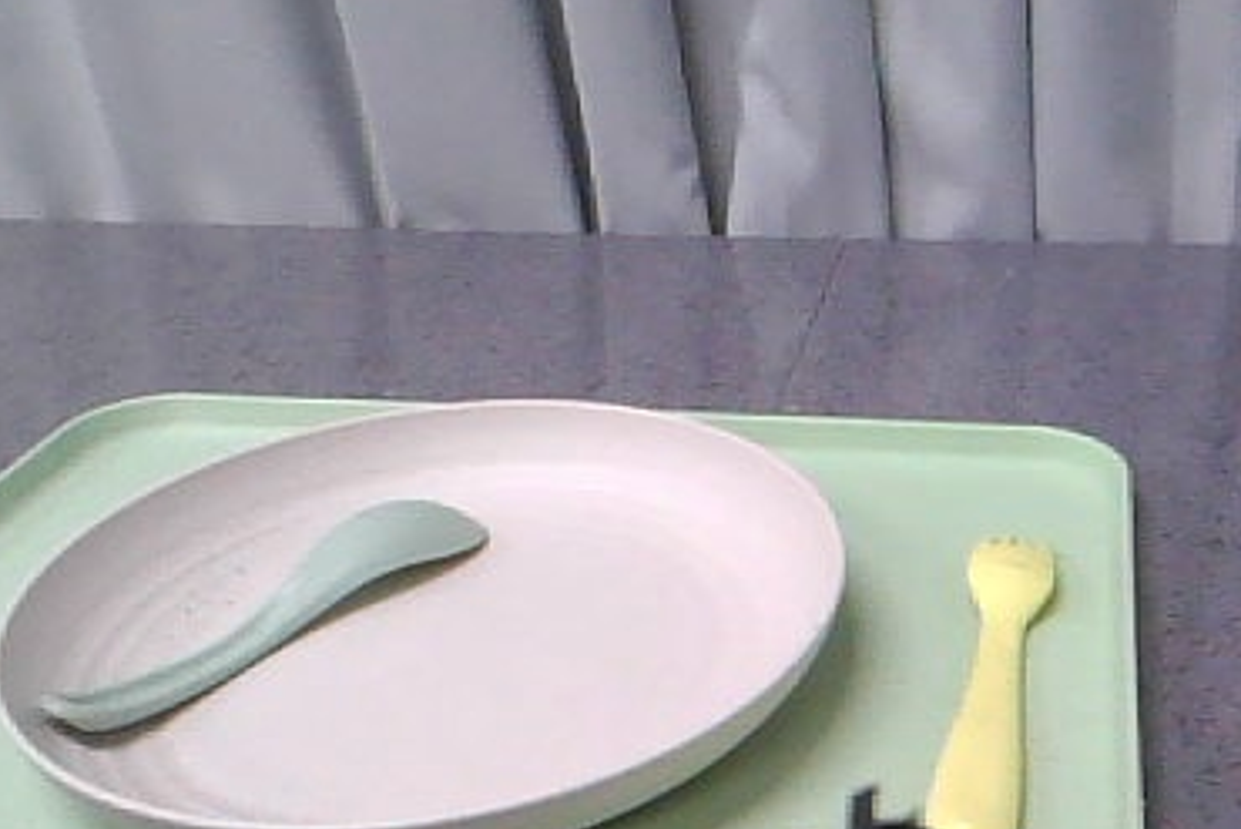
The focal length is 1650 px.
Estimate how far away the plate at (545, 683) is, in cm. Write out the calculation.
Physical span ≈ 21.4 cm
Edge pixels: (6, 721), (844, 553)
Span in pixels = √((844 − 6)² + (721 − 553)²) = 855 px
Depth = focal length × physical span ÷ span in pixels = 1650 × 21.4 ÷ 855 = 41.3 cm
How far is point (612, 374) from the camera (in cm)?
65.3
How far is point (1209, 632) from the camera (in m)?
0.474
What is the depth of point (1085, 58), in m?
0.753
